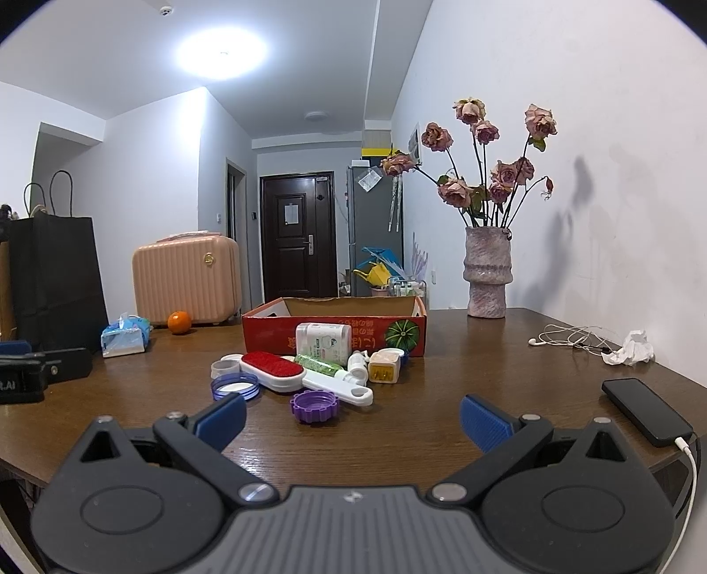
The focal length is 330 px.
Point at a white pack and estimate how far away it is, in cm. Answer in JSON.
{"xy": [323, 342], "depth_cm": 51.1}
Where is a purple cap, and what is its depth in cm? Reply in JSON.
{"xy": [315, 406], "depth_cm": 35.2}
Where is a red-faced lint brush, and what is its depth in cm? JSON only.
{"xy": [273, 368], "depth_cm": 43.9}
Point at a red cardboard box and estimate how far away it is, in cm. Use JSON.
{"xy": [270, 331], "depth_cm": 56.9}
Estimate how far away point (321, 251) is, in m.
5.113
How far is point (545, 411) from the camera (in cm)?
33.4
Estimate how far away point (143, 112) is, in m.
2.495
